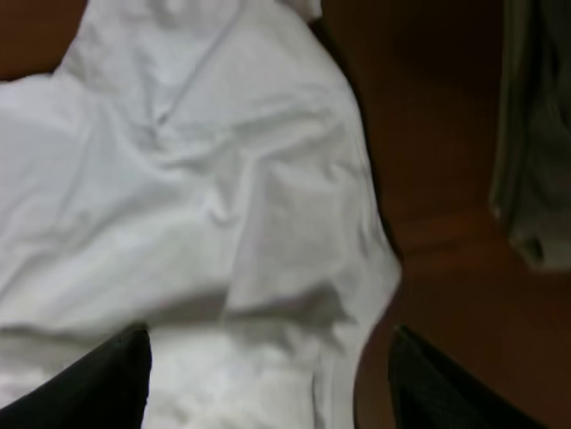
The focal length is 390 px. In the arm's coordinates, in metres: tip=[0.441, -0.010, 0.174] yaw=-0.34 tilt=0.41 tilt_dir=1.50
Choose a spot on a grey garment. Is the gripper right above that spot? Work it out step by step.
Grey garment: at (559, 131)
Where the gripper would land: (300, 254)
Error right in the picture ≈ 0.144 m
Error up in the picture ≈ 0.076 m
Picture right, in the arm's axes = (cos(yaw), sin(yaw)) = (cos(-0.34), sin(-0.34)) = (0.943, -0.333)
Picture up, in the arm's axes = (-sin(yaw), cos(yaw)) = (0.333, 0.943)
Move = error right × picture right + error up × picture up = 0.144 × (0.943, -0.333) + 0.076 × (0.333, 0.943) = (0.161, 0.024) m
Goal = tip + move = (0.441, -0.010) + (0.161, 0.024) = (0.602, 0.014) m
Distance to move = √(0.161² + 0.024²) = 0.163 m
Lined up (within 0.02 m)? 0.163 ≥ 0.02, so no
